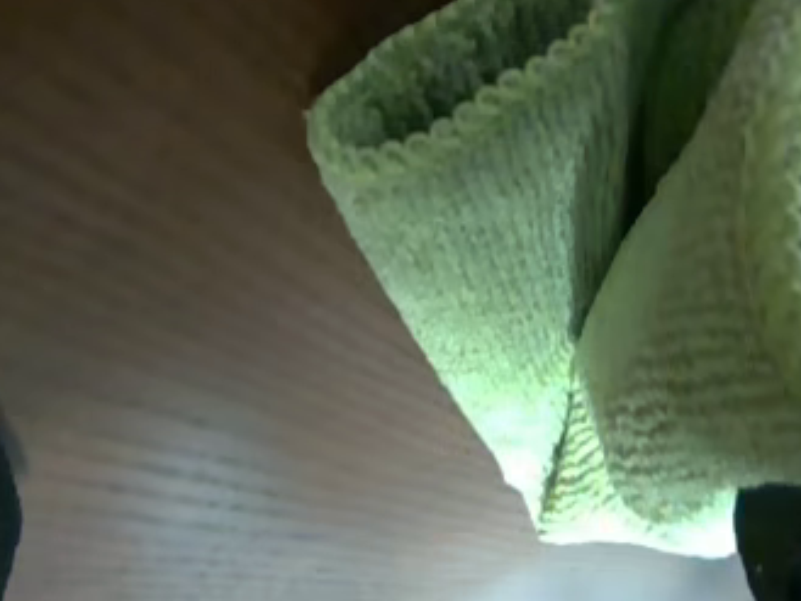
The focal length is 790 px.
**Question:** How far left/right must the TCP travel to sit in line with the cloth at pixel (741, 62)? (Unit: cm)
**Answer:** Right 3.6 cm.

